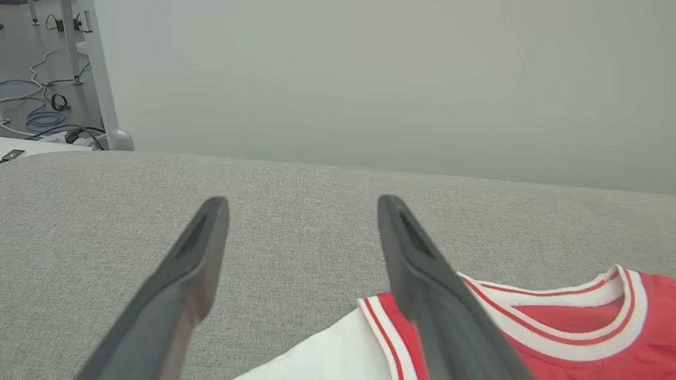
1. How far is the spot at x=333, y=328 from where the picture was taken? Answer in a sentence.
It's roughly 0.26 metres from the lens.
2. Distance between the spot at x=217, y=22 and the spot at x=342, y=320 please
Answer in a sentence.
My estimate is 0.48 metres.
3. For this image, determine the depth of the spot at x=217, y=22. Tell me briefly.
0.55 metres from the camera.
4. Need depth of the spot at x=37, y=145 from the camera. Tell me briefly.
0.71 metres from the camera.
